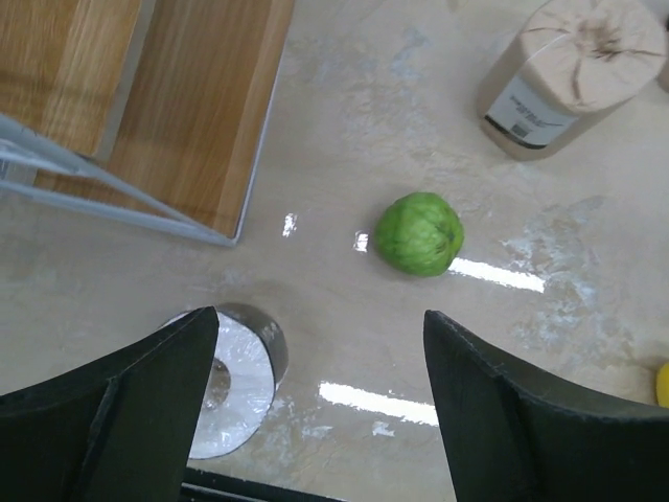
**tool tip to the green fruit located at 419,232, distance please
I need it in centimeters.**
My estimate: 19.3cm.

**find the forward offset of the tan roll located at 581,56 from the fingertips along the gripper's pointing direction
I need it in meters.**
0.225m or so.

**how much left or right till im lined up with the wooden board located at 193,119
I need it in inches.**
5.1in left, roughly.

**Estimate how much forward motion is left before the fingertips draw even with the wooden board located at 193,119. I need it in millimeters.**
Approximately 269mm.

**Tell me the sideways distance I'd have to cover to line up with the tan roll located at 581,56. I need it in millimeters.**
It comes to 187mm right.

